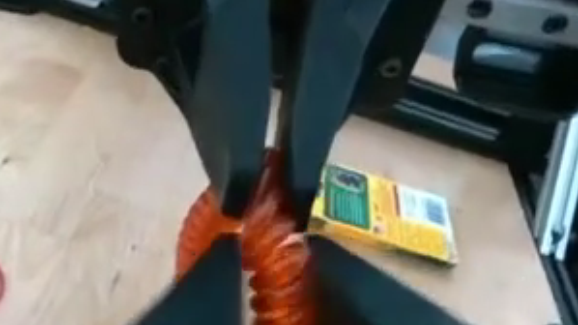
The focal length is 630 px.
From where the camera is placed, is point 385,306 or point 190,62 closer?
point 385,306

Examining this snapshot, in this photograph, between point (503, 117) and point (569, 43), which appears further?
point (503, 117)

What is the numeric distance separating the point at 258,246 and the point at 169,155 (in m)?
0.346

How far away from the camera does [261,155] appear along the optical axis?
98 mm

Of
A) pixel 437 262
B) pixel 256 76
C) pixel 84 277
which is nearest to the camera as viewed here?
pixel 256 76

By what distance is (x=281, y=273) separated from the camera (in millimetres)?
97

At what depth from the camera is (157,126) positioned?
454mm

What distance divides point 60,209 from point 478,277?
0.284 metres

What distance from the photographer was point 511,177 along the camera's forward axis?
1.882 ft

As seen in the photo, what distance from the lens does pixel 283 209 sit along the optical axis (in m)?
0.101

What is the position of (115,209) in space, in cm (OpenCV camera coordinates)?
(-10.8, 2.9, 37.8)

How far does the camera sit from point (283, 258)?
98mm

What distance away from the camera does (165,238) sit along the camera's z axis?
0.373 meters

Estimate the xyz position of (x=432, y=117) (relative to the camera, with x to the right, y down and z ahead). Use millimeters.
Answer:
(124, -41, 572)

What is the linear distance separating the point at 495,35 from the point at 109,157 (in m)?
0.297

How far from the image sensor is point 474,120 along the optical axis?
597 mm

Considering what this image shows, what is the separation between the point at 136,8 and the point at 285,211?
71 millimetres

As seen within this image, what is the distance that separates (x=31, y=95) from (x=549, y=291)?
1.293ft

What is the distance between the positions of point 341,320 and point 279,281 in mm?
16

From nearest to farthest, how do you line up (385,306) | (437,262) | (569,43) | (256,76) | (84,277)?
1. (385,306)
2. (256,76)
3. (569,43)
4. (84,277)
5. (437,262)

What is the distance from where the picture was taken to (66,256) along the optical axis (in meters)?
0.338

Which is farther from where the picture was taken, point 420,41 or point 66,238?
point 66,238

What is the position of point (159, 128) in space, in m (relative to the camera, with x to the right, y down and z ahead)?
(-0.096, -0.025, 0.453)
